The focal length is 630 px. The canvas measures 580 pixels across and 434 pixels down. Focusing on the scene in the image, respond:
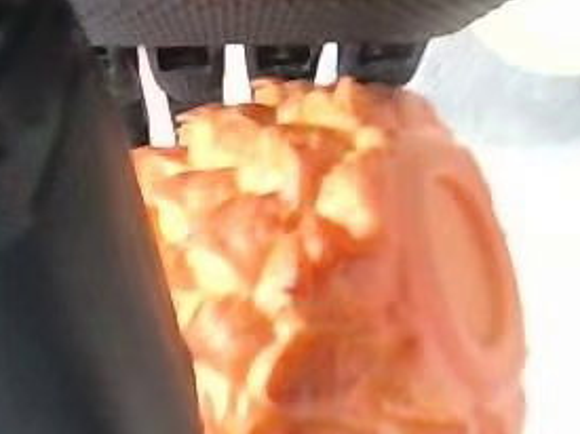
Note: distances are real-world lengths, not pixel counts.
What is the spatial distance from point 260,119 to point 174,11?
4.1cm

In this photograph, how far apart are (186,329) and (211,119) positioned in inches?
1.73

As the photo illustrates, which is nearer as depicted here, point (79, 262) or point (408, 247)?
point (79, 262)

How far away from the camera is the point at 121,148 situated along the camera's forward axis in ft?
0.197

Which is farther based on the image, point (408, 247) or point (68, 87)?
point (408, 247)

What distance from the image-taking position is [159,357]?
0.067m

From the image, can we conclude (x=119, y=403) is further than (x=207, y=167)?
No

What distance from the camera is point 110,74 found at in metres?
0.115

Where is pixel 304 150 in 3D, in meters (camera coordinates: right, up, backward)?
(0.002, 0.011, -0.110)

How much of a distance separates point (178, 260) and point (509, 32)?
30.2cm

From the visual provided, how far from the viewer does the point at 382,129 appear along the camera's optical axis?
0.366 feet

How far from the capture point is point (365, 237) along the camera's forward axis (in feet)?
0.332

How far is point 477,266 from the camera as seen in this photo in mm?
108

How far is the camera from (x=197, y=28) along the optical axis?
8.6 cm

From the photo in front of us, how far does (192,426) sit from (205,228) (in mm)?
38

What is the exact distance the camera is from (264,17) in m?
0.084

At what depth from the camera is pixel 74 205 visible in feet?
0.174

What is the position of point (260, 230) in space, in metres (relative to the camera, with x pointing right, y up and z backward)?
(-0.005, -0.002, -0.105)

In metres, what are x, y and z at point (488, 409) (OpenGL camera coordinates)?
(0.029, -0.029, -0.099)

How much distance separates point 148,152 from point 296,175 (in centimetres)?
3.4

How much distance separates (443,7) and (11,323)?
0.214 feet
